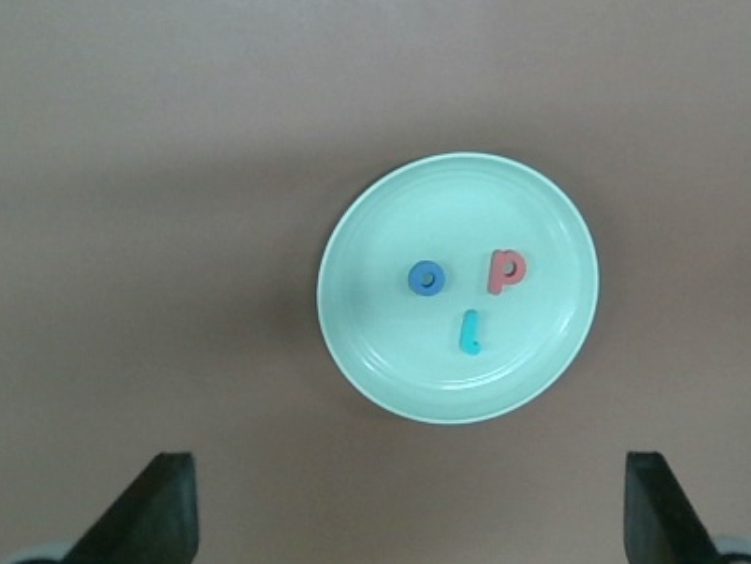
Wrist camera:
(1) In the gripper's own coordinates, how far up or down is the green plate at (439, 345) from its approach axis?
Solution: down by 8.1 centimeters
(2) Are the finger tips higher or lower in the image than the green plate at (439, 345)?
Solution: lower
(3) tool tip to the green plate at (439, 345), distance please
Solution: about 37.0 centimeters
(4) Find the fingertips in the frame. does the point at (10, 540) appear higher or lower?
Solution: lower
